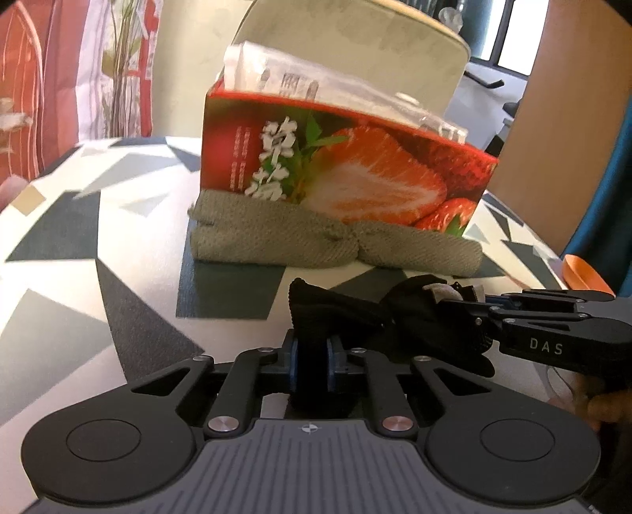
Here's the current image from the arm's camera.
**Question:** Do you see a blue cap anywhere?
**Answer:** no

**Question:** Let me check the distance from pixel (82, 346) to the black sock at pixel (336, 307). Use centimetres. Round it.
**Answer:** roughly 16 cm

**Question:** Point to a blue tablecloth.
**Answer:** blue tablecloth not found

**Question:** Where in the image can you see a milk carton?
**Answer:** not in the image

